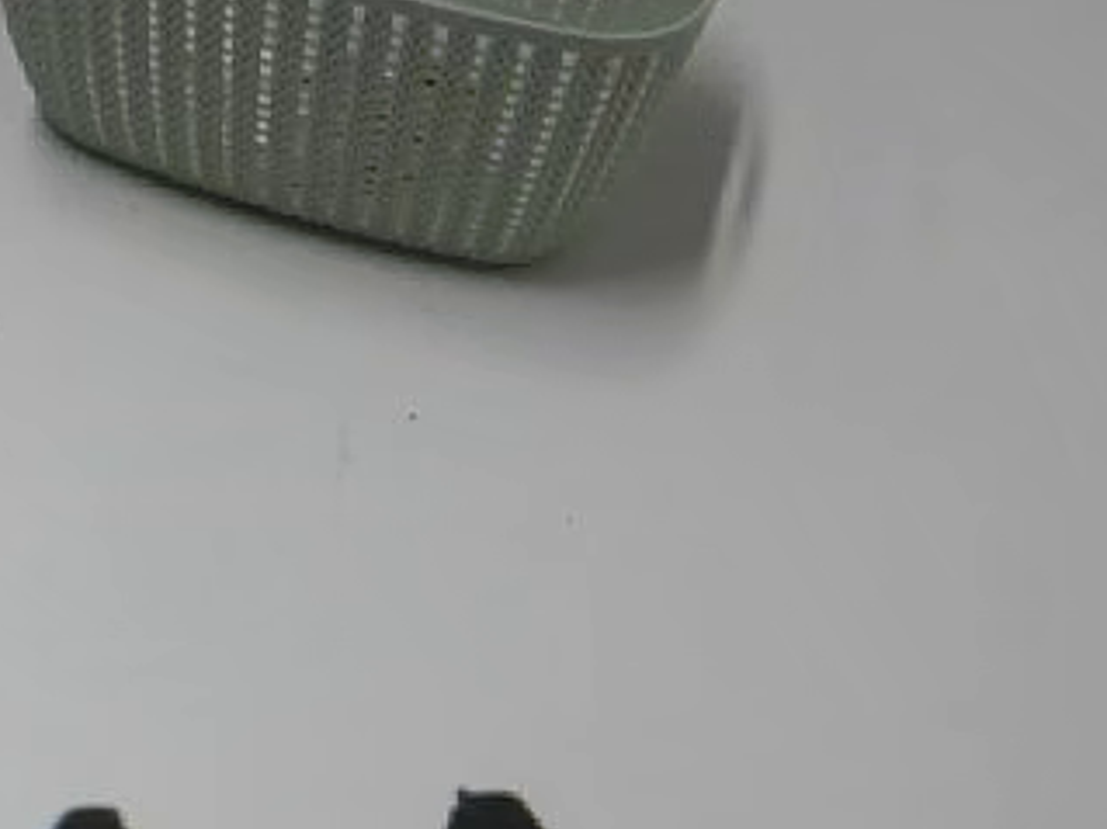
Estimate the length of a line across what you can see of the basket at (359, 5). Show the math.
Actual size ≈ 18.2 cm
Edges: (12, 39), (699, 39)
Apparent size = 699 - 12 = 687 px
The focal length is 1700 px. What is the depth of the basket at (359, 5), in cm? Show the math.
Depth = focal length * actual size / apparent size = 1700 * 18.2 / 687 = 45.0 cm
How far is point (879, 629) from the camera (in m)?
0.43
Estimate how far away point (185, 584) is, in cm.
41.8
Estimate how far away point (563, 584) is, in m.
0.43
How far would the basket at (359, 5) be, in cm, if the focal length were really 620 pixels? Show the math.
Depth = focal length * actual size / apparent size = 620 * 18.2 / 687 = 16.4 cm
